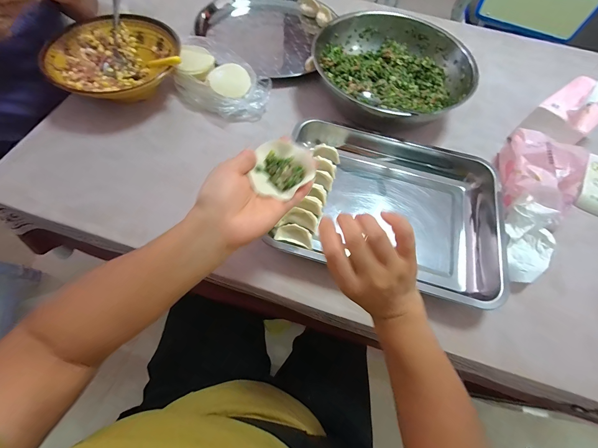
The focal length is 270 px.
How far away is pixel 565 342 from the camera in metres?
0.376

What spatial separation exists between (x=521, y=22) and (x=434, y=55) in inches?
35.13

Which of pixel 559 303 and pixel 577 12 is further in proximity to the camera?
pixel 577 12

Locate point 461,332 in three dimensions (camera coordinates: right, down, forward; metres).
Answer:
(0.228, 0.153, 0.376)

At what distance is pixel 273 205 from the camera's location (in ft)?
0.911

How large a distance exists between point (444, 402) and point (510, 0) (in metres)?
1.480

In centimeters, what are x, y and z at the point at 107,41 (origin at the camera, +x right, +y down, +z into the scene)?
(-37.8, -36.0, 52.9)

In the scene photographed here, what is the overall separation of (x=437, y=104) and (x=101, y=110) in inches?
26.63

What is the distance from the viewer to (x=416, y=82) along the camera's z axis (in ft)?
1.835

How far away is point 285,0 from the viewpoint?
667mm

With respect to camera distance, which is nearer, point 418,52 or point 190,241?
point 190,241

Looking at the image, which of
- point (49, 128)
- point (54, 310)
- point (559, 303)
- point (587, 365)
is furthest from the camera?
point (49, 128)

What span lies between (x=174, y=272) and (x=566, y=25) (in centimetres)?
161.1

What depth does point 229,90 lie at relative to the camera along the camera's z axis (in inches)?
20.26

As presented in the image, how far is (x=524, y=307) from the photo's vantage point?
0.395 metres

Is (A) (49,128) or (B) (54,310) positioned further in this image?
(A) (49,128)

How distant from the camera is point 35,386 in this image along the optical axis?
0.765 ft

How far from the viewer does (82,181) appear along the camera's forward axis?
17.63 inches

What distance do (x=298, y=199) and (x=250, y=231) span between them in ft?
0.213

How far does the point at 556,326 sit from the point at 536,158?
250 mm

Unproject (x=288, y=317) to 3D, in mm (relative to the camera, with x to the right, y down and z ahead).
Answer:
(-19, 166, 476)

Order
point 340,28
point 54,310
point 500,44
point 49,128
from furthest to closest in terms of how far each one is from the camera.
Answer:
point 500,44 > point 340,28 > point 49,128 > point 54,310

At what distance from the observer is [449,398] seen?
25.5 centimetres
